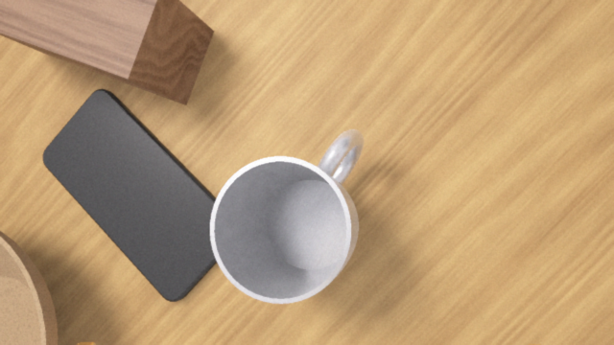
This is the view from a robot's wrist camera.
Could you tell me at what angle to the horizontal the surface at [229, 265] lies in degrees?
88
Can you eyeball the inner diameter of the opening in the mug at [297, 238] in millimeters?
69
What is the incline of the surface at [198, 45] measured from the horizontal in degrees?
90
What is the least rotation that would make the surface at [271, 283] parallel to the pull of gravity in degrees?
3
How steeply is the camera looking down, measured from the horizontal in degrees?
77
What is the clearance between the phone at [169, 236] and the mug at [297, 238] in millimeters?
17
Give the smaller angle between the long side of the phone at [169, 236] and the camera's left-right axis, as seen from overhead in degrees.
43
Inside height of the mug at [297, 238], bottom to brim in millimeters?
77
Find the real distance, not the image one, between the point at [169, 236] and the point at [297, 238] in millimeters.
90
